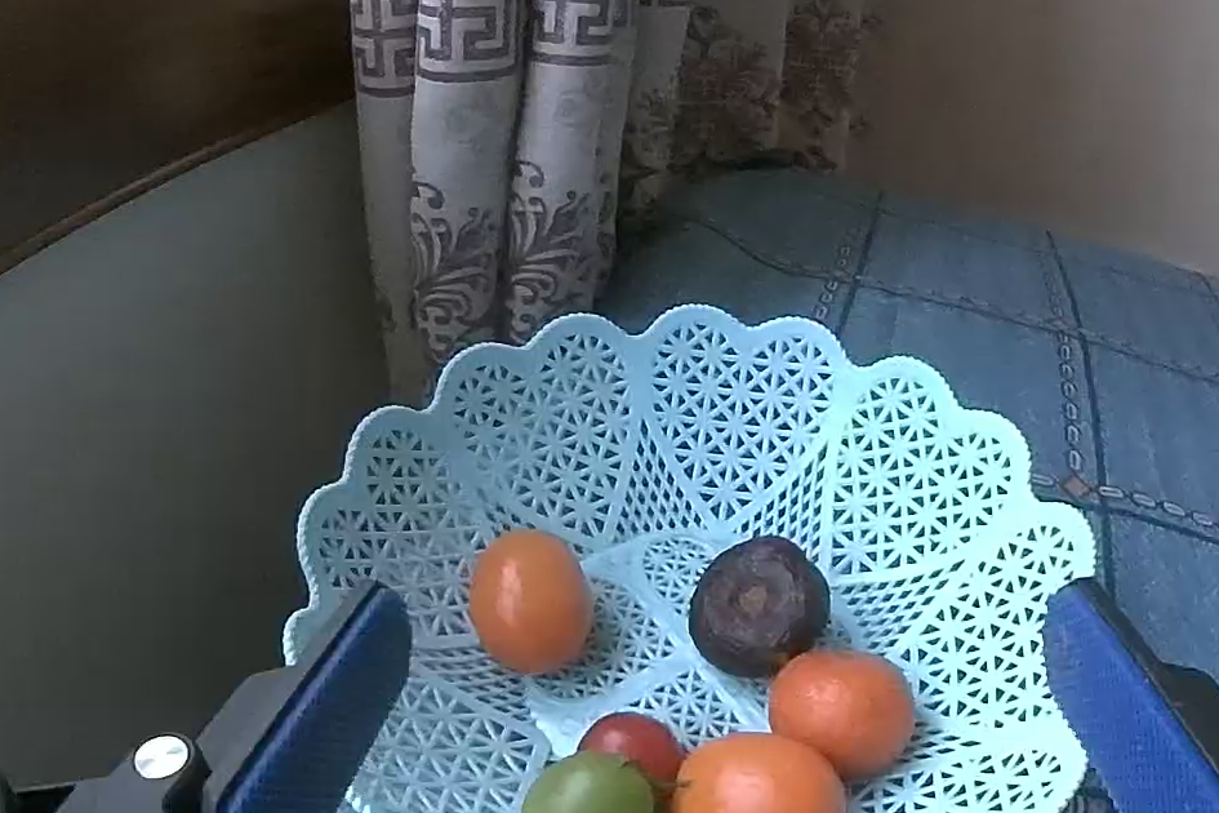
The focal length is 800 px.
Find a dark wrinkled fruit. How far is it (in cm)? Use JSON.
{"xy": [761, 602], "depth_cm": 21.4}
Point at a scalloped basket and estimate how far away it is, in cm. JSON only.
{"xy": [703, 432], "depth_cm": 28.4}
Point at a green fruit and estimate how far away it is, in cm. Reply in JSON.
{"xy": [588, 811], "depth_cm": 15.1}
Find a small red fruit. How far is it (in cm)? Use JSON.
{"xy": [624, 736], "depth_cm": 18.2}
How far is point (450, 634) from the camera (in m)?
0.213
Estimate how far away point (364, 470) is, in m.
0.213
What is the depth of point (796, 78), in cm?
73.1
